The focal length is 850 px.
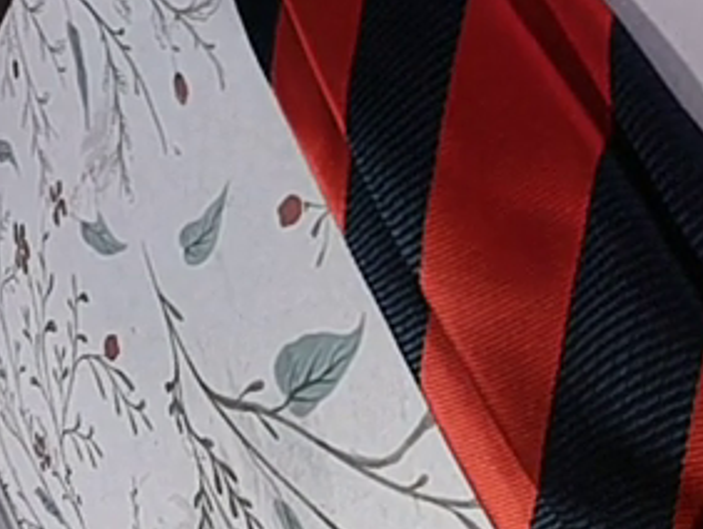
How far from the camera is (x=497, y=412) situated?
0.378 feet

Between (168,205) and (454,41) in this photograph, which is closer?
(454,41)

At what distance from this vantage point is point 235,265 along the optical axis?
179 mm

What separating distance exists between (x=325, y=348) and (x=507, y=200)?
5.9cm

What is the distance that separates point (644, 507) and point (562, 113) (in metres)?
0.051

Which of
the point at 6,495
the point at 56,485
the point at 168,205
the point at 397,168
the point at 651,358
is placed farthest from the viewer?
the point at 6,495

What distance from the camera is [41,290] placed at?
0.282m

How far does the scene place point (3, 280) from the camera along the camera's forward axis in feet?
1.047

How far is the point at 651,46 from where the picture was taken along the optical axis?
0.324ft

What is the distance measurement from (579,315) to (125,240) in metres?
0.147

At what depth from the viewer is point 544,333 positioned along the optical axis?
108mm

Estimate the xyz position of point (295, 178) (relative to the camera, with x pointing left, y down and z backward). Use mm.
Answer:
(11, -16, -160)

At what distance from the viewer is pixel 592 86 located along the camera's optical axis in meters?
0.103

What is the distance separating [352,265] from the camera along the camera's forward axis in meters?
0.149

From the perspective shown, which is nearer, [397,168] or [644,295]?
[644,295]

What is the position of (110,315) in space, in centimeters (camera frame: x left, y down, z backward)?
(6.8, 1.5, -23.5)

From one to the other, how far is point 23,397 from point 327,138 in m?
0.227

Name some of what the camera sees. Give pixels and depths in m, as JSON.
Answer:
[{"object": "flat strip", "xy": [547, 183], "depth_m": 0.106}]
